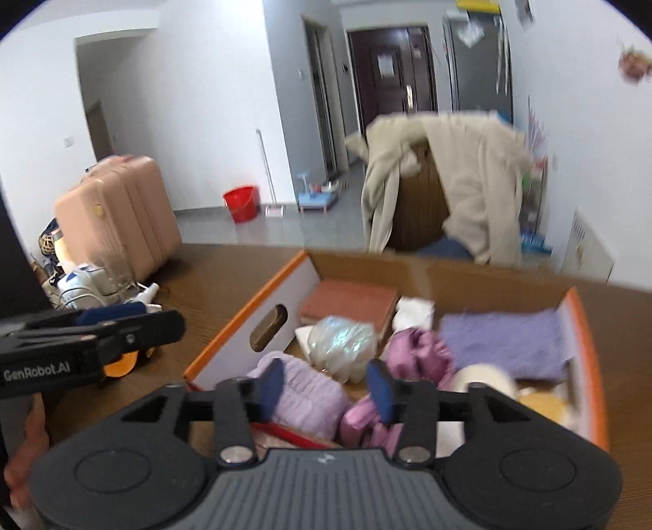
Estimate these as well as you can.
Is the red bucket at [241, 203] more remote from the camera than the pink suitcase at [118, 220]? yes
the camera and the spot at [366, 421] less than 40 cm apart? yes
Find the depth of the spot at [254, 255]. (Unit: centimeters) 54.7 cm
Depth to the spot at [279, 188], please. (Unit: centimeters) 273.8 cm
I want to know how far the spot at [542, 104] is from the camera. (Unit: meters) 1.164 m
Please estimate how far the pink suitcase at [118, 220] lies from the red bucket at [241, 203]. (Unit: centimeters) 244.5 cm
